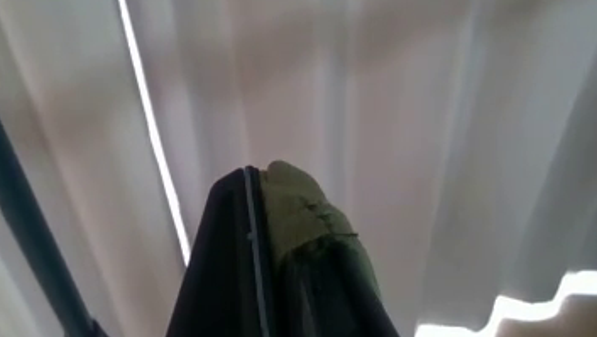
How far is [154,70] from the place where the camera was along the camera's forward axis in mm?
554

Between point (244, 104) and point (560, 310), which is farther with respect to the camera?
point (560, 310)

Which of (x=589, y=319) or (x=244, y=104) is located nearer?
(x=244, y=104)

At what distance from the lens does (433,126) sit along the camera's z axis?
2.567 ft

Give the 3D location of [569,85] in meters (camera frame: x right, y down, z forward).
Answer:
(0.381, -0.117, 0.852)

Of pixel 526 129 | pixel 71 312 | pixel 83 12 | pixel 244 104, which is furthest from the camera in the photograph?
pixel 526 129

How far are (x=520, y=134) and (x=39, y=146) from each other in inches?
26.89

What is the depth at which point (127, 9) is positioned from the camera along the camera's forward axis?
0.506 meters

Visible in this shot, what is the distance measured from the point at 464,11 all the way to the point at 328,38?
0.168 m

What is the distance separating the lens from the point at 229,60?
61.4cm

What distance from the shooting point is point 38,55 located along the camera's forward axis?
1.726 ft

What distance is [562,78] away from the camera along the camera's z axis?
83.7cm

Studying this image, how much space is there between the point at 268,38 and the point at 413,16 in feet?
0.579

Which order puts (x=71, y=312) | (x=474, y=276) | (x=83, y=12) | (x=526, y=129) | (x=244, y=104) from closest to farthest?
(x=71, y=312)
(x=83, y=12)
(x=244, y=104)
(x=526, y=129)
(x=474, y=276)

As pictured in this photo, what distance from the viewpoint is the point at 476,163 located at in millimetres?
882

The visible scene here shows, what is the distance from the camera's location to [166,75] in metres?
0.565

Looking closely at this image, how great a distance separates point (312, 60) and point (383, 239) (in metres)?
0.372

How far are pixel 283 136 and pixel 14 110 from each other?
0.316 metres

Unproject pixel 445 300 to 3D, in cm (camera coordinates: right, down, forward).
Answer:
(28.5, 26.0, 111.2)

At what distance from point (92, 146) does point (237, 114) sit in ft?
0.574

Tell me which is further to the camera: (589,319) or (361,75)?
(589,319)

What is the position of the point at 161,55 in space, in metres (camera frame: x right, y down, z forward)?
(-0.139, -0.115, 0.547)

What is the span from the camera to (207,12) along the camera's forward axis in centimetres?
56.8
